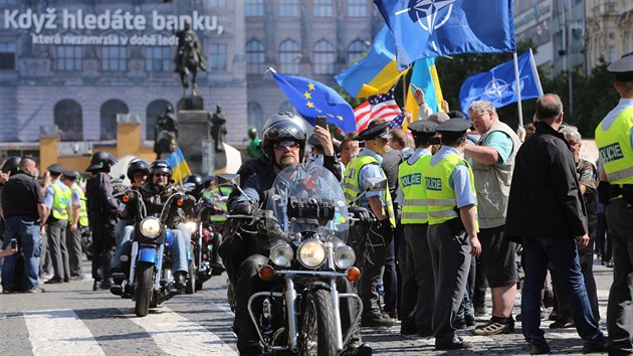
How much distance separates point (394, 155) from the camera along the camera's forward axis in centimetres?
1288

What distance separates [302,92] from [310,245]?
6901 mm

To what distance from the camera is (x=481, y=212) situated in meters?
10.8

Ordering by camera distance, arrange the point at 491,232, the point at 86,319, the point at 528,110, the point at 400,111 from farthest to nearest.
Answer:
the point at 528,110, the point at 400,111, the point at 86,319, the point at 491,232

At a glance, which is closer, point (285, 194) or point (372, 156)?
point (285, 194)

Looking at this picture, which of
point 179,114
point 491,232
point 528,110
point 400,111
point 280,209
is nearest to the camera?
point 280,209

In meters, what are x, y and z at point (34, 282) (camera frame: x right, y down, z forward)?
(-3.82, 1.41, 18.70)

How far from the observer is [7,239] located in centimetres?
1856

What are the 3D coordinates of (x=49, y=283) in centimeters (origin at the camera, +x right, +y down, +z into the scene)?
(-411, 162, 2125)

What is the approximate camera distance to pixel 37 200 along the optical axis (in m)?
18.5

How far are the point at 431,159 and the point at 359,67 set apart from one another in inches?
319

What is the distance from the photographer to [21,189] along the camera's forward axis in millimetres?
18406

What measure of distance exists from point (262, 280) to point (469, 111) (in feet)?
11.9

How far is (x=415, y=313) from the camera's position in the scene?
35.7 feet

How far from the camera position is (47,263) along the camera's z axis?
24.3 meters

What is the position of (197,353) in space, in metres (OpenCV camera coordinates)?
(-0.87, 1.29, 10.13)

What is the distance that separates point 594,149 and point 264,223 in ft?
67.5

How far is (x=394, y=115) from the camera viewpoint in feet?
61.8

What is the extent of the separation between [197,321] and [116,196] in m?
1.81

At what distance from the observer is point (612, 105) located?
5147 centimetres

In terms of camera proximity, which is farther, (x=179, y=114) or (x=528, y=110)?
(x=528, y=110)

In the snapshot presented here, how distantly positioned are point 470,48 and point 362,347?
6652 mm

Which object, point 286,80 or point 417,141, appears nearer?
point 417,141
